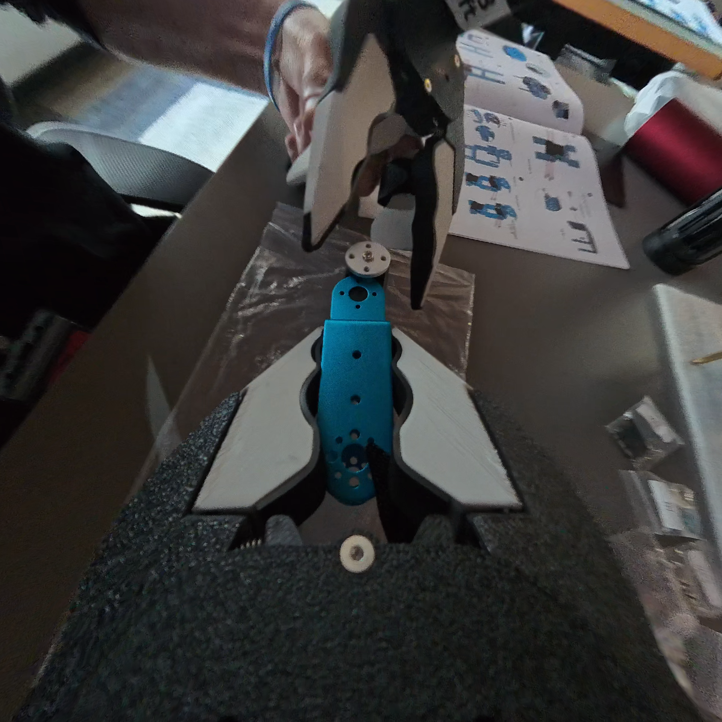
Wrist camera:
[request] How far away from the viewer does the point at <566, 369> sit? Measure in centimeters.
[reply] 24.8
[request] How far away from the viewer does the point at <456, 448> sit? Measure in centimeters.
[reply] 7.5
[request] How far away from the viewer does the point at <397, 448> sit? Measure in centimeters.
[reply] 7.5
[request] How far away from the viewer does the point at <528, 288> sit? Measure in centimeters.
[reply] 27.4
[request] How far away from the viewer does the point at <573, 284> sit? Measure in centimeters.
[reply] 28.9
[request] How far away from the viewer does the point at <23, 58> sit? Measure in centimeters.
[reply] 109.8
